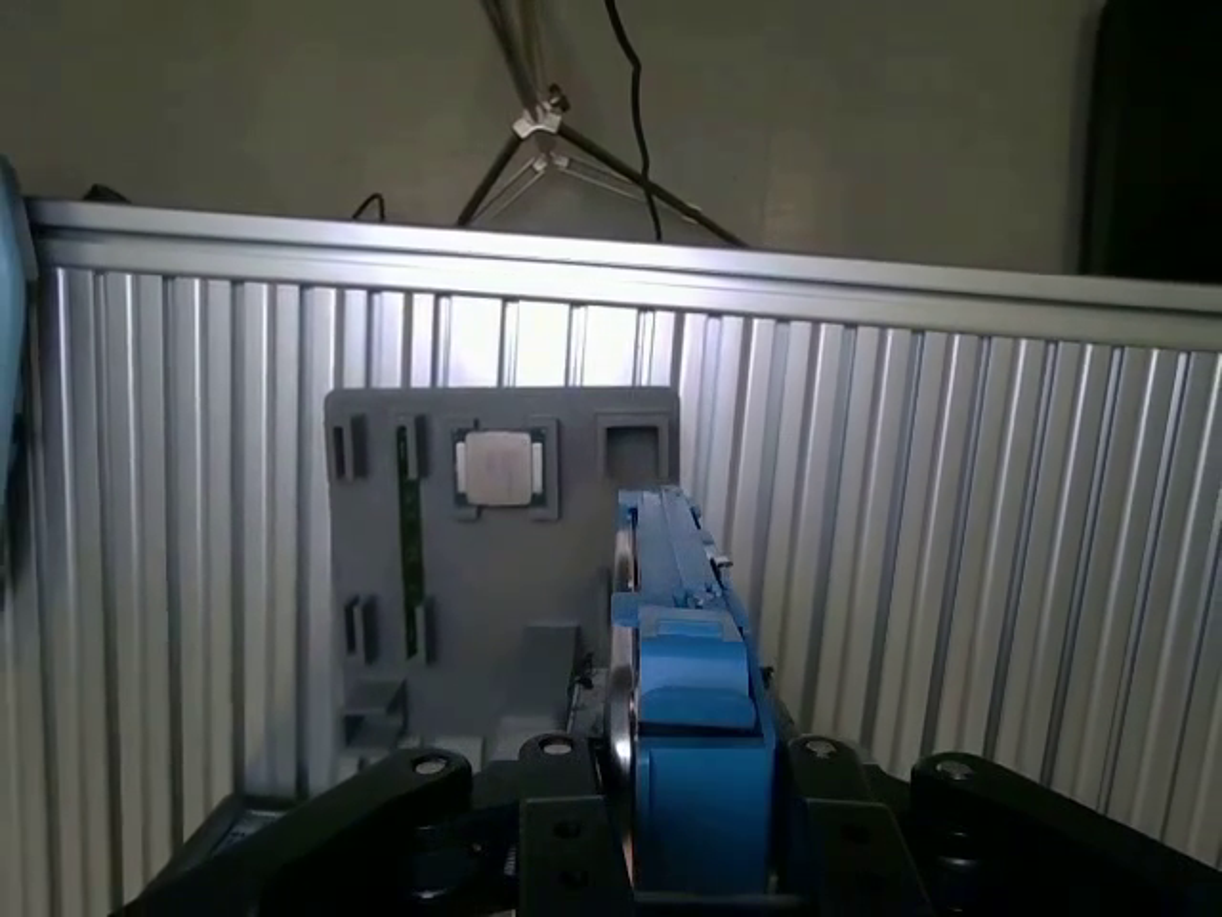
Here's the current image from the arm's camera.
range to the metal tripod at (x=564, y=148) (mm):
1096
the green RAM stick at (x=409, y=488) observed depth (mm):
440
